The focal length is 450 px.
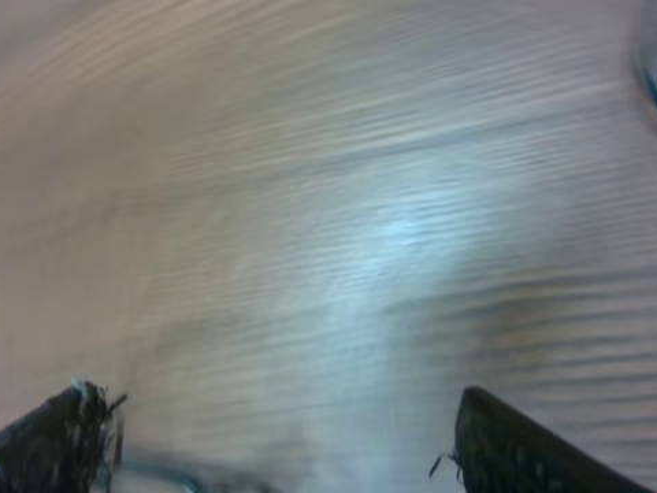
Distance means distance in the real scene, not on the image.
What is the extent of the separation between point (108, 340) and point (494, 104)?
11.70 inches

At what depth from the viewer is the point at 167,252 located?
300 millimetres

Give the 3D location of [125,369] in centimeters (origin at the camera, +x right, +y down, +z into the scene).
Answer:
(-14.7, 8.9, 30.9)

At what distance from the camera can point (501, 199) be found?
24.4 centimetres

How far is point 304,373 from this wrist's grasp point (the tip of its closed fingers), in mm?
183

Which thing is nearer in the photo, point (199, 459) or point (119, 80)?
point (199, 459)

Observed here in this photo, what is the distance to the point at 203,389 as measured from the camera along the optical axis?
0.291 meters

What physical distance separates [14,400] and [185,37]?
1.040 feet

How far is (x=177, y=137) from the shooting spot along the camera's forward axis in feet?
0.984

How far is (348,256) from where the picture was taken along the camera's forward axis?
10.47 inches

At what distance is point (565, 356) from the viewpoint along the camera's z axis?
9.26 inches

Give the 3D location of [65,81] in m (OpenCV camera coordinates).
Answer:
(-0.208, -0.130, 0.329)

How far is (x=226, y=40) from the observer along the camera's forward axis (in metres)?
0.290

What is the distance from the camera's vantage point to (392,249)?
25.9 centimetres

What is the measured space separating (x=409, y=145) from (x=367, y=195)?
0.119 feet

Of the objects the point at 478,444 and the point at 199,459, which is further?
the point at 199,459

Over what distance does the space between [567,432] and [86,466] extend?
0.760 feet

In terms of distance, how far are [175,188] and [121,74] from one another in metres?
0.101

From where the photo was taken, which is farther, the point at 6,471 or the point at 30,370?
the point at 30,370

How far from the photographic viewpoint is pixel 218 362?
0.288 metres

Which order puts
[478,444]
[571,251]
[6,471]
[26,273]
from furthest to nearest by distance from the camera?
[26,273] > [571,251] > [478,444] > [6,471]

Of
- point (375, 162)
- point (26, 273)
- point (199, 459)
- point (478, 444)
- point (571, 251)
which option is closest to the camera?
point (478, 444)

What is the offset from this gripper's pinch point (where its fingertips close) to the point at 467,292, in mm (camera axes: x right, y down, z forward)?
(84, -10, 154)

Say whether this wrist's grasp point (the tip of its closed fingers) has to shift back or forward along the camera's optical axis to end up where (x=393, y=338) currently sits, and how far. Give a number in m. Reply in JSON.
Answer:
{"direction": "forward", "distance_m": 0.164}

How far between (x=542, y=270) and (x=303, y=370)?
0.145 m

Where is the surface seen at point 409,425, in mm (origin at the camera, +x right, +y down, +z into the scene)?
(45, 100, 255)

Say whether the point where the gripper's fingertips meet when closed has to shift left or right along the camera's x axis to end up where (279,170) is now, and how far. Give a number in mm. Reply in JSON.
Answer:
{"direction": "left", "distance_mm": 22}
